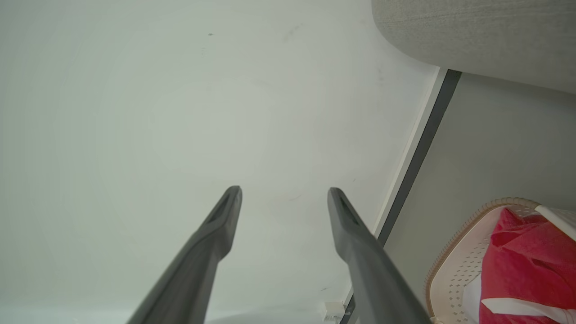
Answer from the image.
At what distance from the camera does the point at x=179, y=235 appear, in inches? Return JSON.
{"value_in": 28.2}
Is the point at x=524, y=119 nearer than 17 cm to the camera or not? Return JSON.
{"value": false}
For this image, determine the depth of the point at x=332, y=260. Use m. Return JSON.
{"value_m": 0.847}
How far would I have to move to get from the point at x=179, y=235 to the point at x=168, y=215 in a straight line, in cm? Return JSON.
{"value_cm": 8.6}
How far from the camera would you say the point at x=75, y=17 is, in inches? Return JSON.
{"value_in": 15.9}
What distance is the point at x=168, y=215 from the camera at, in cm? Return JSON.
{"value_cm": 67.2}
